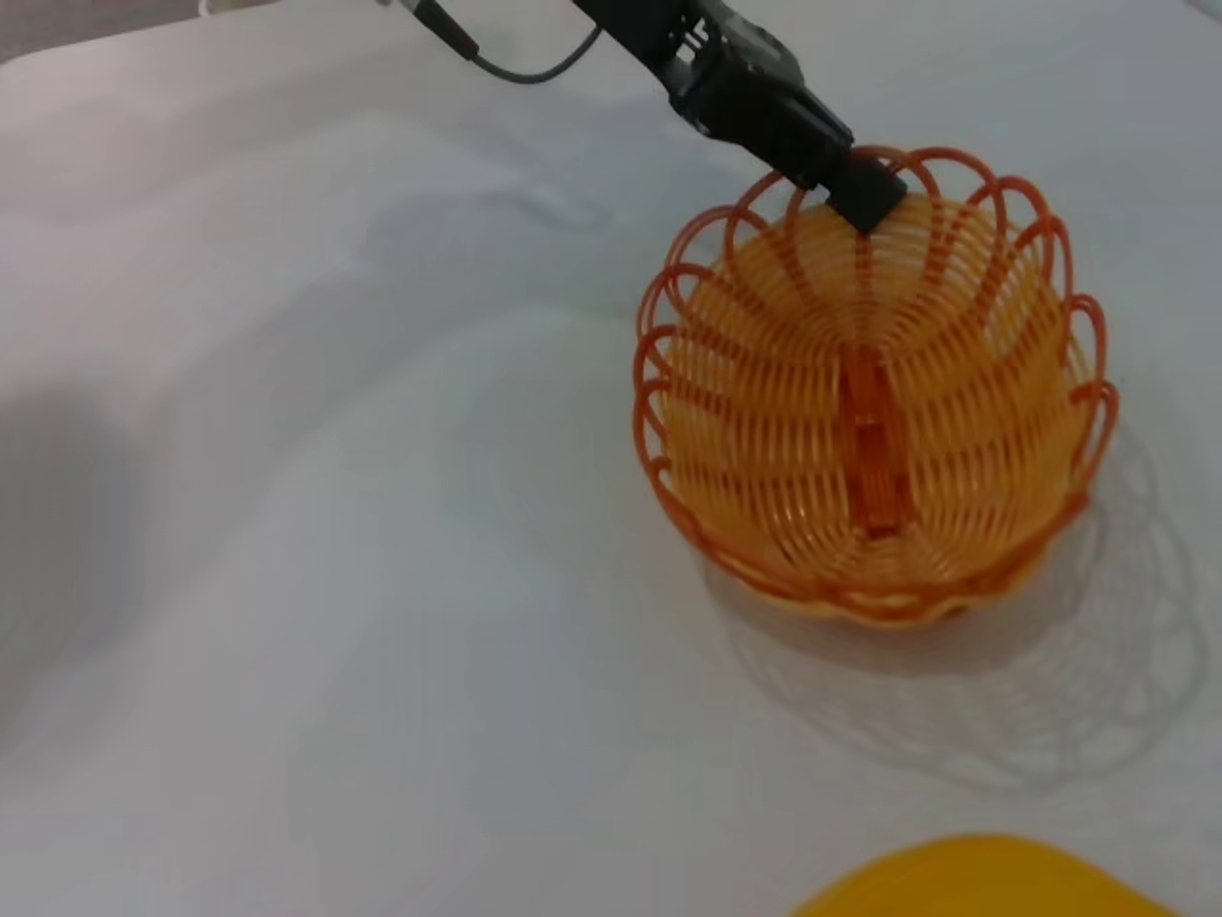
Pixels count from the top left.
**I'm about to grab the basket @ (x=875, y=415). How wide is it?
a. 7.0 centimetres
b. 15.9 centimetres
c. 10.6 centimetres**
b. 15.9 centimetres

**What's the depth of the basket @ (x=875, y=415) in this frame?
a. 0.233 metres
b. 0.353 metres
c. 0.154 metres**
b. 0.353 metres

